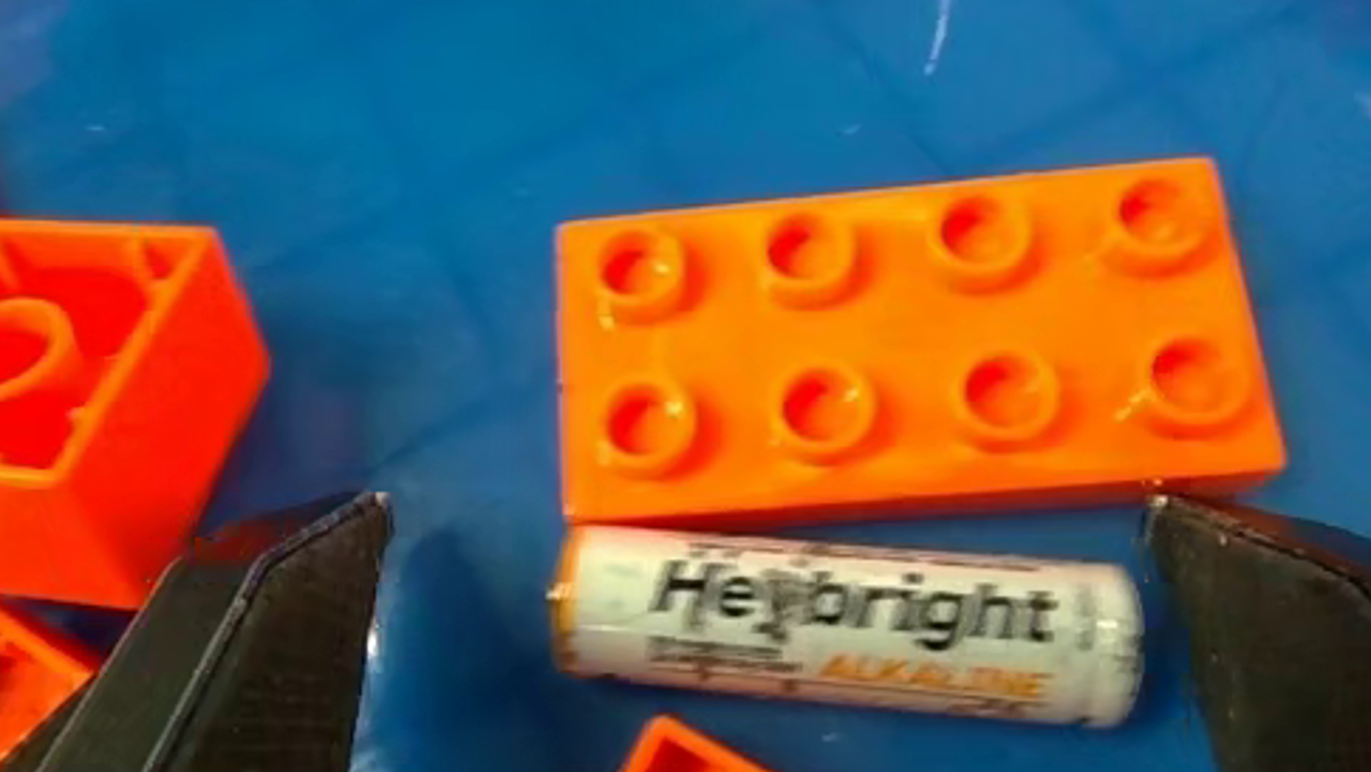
<question>How far should the jaws open to grab the silver-grey battery, in meters?</question>
<answer>0.013</answer>
<question>How long is the silver-grey battery physically, in meters?</question>
<answer>0.050</answer>
